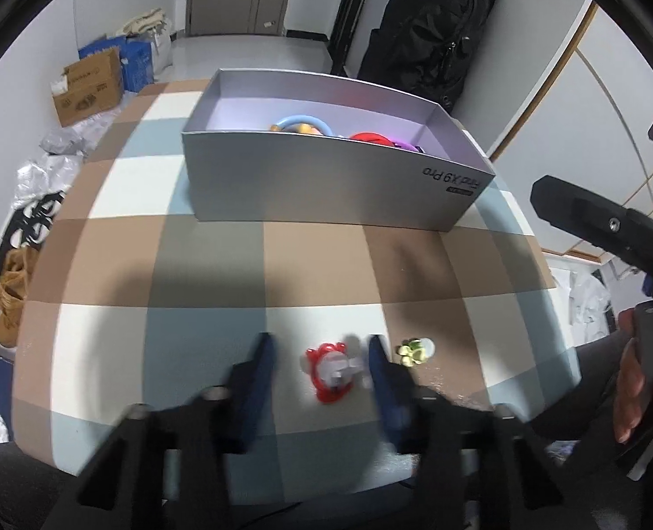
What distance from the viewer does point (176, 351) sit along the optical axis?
0.109 metres

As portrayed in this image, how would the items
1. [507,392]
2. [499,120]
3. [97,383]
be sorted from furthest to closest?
[499,120], [507,392], [97,383]

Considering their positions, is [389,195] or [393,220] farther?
[393,220]

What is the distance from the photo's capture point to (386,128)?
8.20 inches

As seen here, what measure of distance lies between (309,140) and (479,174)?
4.14 inches

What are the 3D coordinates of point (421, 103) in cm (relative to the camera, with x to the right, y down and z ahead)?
(7.9, -13.4, 18.6)

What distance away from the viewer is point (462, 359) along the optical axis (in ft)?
0.460

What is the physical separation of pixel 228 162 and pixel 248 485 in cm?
14.8

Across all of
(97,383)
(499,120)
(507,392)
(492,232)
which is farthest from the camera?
(499,120)

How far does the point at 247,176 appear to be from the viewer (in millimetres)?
126

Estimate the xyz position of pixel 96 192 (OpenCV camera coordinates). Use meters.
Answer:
(-0.165, -0.055, 0.137)

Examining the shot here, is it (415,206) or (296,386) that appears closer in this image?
(296,386)

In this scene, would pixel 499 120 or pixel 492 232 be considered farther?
pixel 499 120

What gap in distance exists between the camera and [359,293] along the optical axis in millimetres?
148

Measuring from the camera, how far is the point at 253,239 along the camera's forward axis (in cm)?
15.0

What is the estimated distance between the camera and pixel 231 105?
17.0 cm

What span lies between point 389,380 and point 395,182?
104mm

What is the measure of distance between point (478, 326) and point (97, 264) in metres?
0.240

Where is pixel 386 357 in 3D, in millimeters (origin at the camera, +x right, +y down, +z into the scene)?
(24, 37, 102)

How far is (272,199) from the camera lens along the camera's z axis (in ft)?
0.469

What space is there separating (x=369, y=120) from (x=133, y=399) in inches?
9.71

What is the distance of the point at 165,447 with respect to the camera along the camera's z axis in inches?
2.27
